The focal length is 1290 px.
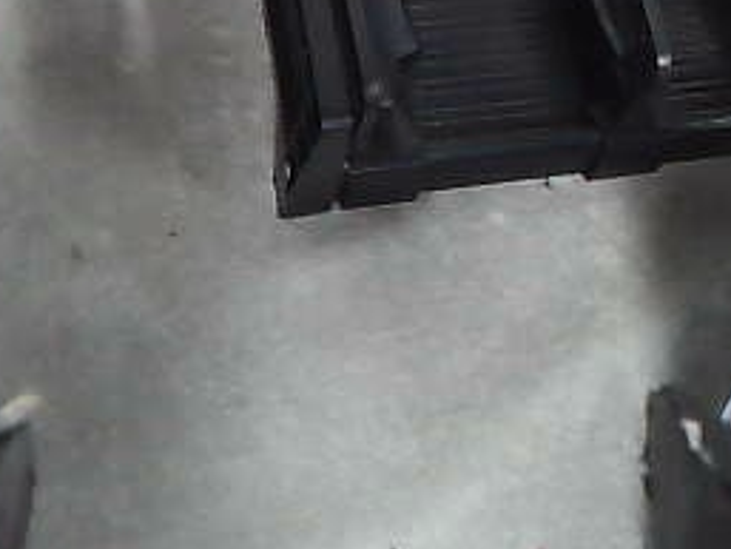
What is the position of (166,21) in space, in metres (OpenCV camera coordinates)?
(-0.063, -0.079, 0.398)

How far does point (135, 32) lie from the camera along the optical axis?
1.296 feet

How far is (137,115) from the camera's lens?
0.389m

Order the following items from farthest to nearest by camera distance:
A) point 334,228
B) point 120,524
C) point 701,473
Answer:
1. point 334,228
2. point 120,524
3. point 701,473

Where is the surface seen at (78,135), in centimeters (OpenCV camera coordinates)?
(-8.6, -4.2, 38.4)

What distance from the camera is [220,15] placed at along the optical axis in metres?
0.401

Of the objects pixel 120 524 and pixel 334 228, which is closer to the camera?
pixel 120 524

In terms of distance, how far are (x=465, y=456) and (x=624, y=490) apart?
0.048m

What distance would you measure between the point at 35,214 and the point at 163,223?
0.122ft

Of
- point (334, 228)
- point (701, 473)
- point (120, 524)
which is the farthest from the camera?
point (334, 228)

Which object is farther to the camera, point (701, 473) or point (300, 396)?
point (300, 396)

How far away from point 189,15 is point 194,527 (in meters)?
0.154

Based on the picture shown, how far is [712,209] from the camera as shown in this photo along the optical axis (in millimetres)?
417

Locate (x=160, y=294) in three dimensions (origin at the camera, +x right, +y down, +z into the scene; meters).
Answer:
(-0.060, 0.006, 0.378)

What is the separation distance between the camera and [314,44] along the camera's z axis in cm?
31.9

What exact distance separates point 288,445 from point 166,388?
0.038m

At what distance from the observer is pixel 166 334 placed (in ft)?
1.234

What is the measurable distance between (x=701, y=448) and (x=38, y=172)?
0.987 feet

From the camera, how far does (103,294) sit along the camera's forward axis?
37.5 cm

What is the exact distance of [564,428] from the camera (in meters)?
0.391

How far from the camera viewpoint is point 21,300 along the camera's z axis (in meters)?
0.371

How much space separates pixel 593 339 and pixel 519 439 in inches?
1.53
